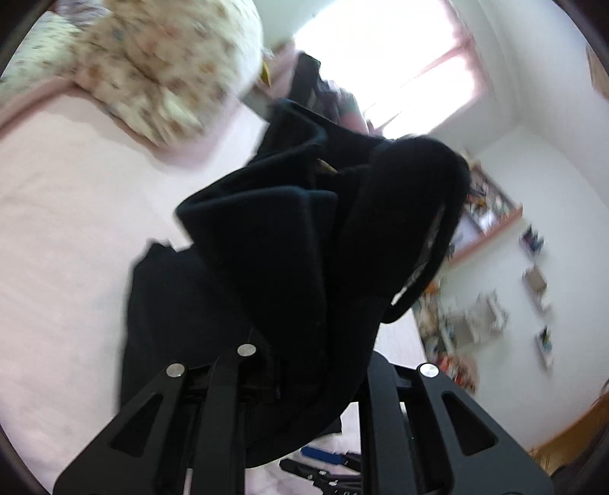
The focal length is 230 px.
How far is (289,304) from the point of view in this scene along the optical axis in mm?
62

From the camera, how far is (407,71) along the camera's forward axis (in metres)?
1.573

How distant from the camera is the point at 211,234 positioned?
5.4cm

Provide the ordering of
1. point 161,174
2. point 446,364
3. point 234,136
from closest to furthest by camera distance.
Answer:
point 161,174, point 234,136, point 446,364

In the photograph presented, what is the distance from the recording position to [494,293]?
175.5cm

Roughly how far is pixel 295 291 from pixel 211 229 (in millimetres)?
27

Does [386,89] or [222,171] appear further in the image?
[386,89]

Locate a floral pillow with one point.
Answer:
[160,69]

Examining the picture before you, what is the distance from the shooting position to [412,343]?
0.859 m

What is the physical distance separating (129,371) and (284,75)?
2.104 m

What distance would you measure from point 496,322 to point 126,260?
258.2 centimetres

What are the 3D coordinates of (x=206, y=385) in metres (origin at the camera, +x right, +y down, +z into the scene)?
(-0.034, 0.046, 0.066)

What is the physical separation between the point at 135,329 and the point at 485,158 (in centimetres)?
350.7

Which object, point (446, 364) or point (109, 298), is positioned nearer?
point (109, 298)

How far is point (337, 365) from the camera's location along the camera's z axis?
68 millimetres

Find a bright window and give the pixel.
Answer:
(381,57)

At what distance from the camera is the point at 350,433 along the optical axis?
13.42 inches

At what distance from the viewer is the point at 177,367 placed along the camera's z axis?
67 mm

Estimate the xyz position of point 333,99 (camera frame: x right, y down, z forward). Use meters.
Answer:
(0.178, -0.909, 1.187)
